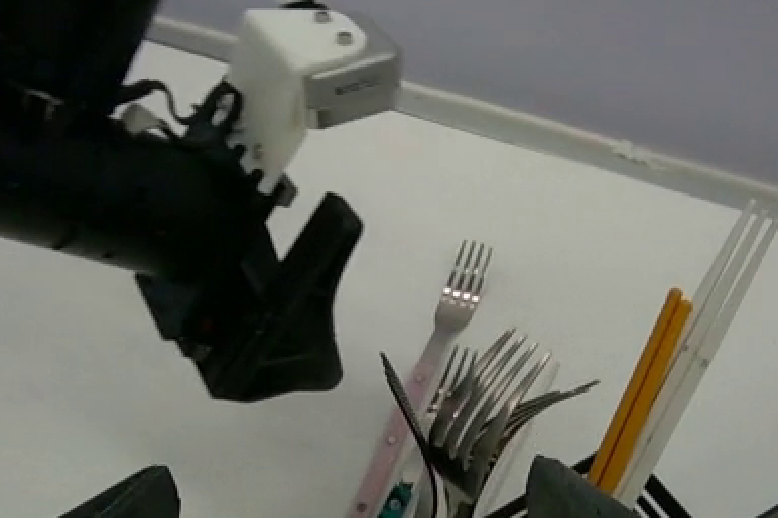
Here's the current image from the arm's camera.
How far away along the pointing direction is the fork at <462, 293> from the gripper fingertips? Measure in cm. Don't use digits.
Thirty-one centimetres.

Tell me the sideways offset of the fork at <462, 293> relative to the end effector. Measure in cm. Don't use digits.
Six centimetres to the right.

